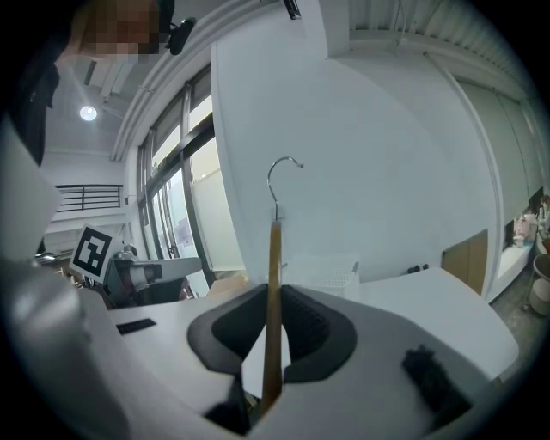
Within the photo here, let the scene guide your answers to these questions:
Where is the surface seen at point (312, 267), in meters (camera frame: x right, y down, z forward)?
(0.192, 0.247, 0.636)

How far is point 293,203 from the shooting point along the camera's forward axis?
81.1cm

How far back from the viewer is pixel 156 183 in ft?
6.20

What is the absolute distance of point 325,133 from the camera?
68.9 centimetres

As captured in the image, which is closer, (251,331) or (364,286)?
(251,331)

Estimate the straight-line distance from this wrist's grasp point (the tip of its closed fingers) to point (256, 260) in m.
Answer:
0.88

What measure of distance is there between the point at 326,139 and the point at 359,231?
588 mm

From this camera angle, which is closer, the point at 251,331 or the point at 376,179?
the point at 251,331

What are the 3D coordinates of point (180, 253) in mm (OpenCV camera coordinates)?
(-1566, 559, 1819)

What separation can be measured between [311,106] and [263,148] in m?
0.44

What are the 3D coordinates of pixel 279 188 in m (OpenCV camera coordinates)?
(0.029, -0.206, 0.836)

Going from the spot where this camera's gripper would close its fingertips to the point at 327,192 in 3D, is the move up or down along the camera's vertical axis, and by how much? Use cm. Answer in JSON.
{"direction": "up", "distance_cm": 21.3}

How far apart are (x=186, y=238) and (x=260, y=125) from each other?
177.3 cm

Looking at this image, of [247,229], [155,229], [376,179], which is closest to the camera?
[376,179]

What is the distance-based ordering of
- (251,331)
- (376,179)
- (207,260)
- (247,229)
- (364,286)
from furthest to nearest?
1. (207,260)
2. (247,229)
3. (376,179)
4. (364,286)
5. (251,331)

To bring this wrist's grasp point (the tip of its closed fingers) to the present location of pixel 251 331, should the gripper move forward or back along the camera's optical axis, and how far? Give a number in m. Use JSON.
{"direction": "back", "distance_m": 0.028}

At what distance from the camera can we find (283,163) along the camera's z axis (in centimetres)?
81.2

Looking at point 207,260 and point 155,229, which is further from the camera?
point 155,229

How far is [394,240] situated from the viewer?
1.933ft

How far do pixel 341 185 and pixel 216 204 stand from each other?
1298 mm

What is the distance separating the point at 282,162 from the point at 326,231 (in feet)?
1.71

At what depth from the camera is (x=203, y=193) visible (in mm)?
1526

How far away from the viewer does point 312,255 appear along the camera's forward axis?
79.1cm

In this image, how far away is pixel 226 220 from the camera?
138.8 centimetres

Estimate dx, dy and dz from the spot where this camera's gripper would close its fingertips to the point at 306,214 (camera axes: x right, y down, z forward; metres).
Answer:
(0.198, -0.088, 0.679)

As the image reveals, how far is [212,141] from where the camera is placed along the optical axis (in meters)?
1.44

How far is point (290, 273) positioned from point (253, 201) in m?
0.55
